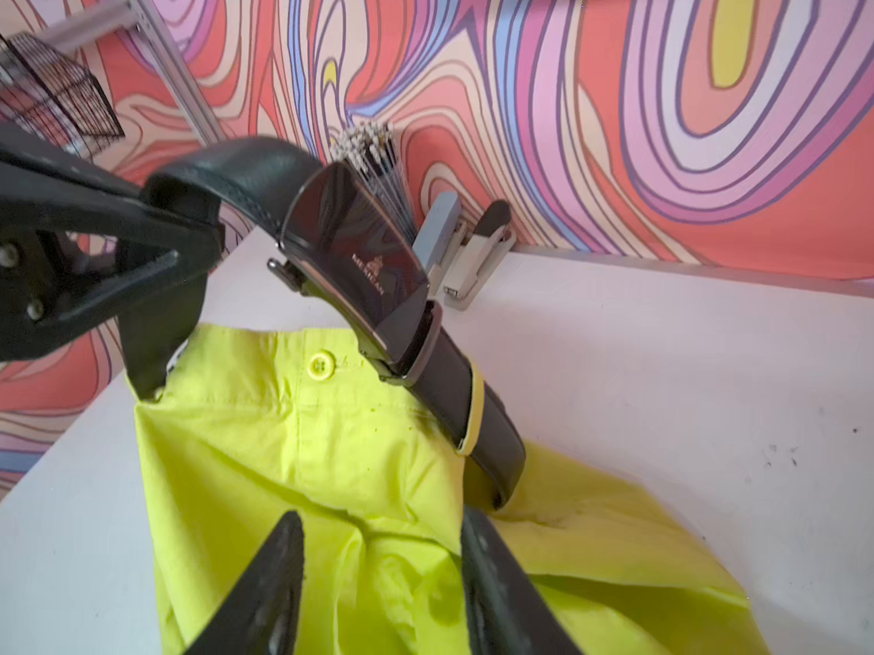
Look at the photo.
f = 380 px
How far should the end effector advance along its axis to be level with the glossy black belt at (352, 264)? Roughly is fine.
It's 7 cm.
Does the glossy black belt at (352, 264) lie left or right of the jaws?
Left, as far as I can tell.
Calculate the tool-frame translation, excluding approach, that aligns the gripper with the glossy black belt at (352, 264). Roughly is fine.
Go 1 cm to the left and 4 cm up.
